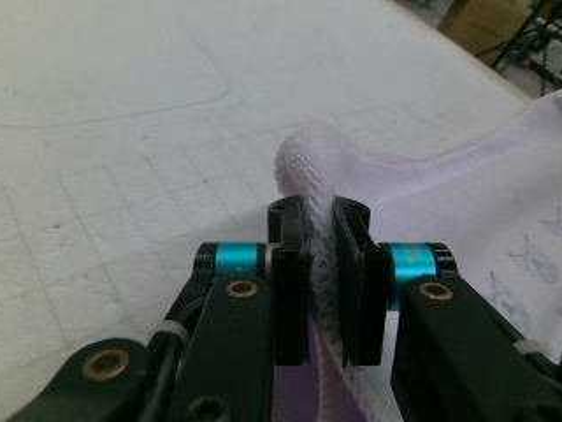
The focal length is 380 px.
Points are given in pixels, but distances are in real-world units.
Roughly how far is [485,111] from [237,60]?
0.795ft

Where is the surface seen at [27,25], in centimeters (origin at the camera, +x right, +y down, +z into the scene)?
(-14.9, -10.9, 22.1)

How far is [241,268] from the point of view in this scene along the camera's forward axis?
3.24 inches

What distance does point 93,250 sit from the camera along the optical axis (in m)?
0.144

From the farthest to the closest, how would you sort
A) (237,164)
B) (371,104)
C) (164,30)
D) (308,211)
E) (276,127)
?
(371,104) → (164,30) → (276,127) → (237,164) → (308,211)

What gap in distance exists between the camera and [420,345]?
6.1 centimetres

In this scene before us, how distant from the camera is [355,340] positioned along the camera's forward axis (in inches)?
3.11

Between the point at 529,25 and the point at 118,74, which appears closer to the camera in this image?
the point at 118,74

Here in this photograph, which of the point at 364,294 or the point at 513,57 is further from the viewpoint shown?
the point at 513,57

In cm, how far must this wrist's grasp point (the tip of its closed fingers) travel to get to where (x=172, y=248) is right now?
6.8

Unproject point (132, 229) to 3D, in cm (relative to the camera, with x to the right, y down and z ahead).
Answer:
(-6.1, 0.8, 15.5)

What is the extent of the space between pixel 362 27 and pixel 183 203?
32.9cm

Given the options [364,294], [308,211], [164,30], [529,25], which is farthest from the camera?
[529,25]

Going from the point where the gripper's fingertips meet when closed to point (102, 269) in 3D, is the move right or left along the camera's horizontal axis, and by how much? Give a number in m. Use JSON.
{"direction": "left", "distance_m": 0.074}

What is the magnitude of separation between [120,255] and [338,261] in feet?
0.300

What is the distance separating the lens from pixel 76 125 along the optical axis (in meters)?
0.182

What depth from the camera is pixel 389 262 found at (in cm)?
7.9

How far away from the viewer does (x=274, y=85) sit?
0.267 meters

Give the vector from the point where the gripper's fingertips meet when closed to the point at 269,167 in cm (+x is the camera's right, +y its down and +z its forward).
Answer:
(-1.5, -3.1, 9.4)

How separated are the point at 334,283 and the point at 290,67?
0.236m

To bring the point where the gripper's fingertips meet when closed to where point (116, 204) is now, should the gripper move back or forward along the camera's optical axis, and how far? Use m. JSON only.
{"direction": "forward", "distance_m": 0.047}

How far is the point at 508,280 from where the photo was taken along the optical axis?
19.6 cm

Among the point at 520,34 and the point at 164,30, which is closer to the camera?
the point at 164,30

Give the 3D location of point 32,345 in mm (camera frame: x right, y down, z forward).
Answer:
(-77, 42, 117)

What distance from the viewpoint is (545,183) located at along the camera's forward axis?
0.765 ft

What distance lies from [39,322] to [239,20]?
281mm

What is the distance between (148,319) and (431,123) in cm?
26.4
